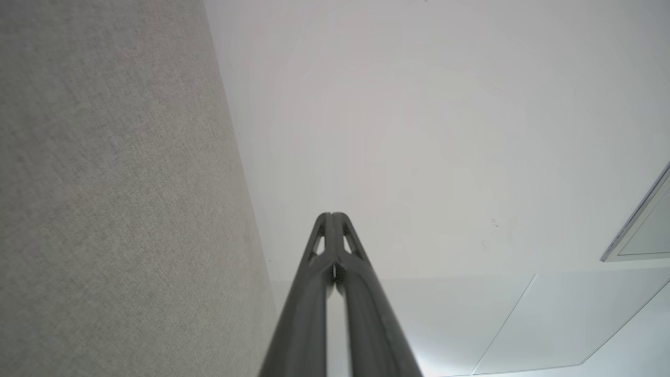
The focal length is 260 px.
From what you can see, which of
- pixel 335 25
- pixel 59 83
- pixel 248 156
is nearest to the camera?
pixel 59 83

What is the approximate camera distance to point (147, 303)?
0.19m

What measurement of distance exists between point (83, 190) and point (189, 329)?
16.4cm

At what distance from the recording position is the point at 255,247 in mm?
447

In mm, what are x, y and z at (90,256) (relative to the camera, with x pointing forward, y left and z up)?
(147, 145, -44)

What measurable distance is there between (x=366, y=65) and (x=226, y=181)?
0.32 metres

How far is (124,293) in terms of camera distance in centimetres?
17.0

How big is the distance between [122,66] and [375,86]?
399 mm

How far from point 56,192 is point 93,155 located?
0.03 meters

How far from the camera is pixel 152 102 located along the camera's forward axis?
0.20 m

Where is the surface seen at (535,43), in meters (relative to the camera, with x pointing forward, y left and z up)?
(0.422, -0.340, 0.235)

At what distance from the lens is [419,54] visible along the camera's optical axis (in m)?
0.45

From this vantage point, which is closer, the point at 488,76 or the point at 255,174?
the point at 488,76

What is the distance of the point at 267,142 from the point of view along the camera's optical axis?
1.860ft

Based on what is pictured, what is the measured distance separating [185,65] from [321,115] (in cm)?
30.1

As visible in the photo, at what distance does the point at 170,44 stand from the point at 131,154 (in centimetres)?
11.6

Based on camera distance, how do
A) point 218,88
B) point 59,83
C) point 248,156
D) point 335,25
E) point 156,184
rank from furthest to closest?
point 248,156 > point 335,25 > point 218,88 > point 156,184 > point 59,83

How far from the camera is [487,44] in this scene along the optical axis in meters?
0.42

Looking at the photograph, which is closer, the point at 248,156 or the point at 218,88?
the point at 218,88

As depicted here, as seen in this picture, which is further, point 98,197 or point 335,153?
point 335,153

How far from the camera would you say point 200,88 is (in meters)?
0.28

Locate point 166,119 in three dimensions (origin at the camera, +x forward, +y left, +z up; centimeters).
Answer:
(21.9, 14.4, 5.4)

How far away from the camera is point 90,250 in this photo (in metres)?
0.15
